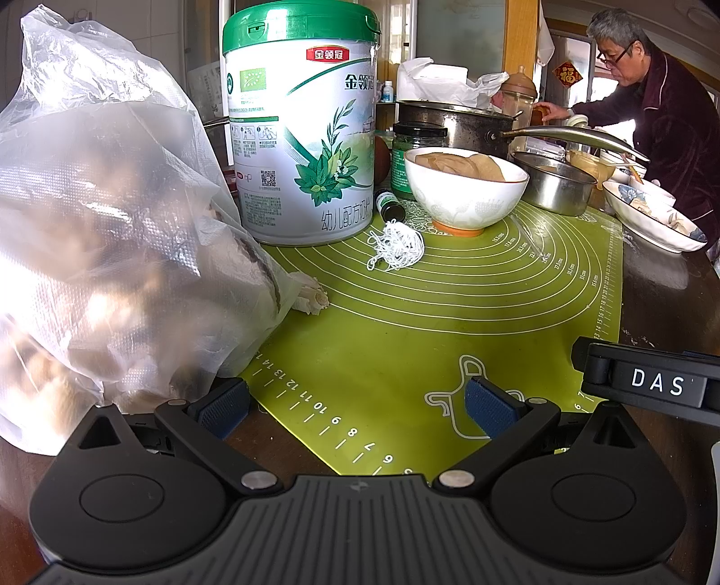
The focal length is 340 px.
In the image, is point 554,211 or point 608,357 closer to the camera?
point 608,357

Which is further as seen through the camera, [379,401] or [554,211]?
[554,211]

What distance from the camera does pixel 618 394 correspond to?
0.097 meters

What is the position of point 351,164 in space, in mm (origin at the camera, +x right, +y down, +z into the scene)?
(-11, -129, 291)

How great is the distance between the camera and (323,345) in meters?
0.221

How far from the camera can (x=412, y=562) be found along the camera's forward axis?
0.139 ft

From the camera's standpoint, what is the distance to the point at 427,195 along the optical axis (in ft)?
1.017

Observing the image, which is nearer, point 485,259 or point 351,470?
point 351,470

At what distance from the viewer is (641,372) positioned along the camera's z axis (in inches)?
3.56

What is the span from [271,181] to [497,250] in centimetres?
22.9

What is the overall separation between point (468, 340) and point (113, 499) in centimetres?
21.8

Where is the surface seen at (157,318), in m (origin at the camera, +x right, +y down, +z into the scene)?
(-0.092, 0.005, 0.134)

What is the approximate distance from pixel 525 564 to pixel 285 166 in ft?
0.965

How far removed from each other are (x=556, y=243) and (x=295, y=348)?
318mm

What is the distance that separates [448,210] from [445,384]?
7.18 inches

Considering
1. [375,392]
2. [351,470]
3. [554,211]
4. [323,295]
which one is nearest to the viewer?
[351,470]

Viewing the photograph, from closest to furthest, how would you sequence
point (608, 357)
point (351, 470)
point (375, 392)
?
1. point (608, 357)
2. point (351, 470)
3. point (375, 392)

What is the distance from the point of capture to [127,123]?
0.410ft

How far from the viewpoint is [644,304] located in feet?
0.897

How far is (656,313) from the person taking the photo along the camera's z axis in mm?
263

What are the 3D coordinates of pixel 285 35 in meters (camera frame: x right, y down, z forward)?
(-0.062, -0.215, 0.202)

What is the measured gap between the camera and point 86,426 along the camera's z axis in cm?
7.3

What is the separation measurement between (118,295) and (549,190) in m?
0.493
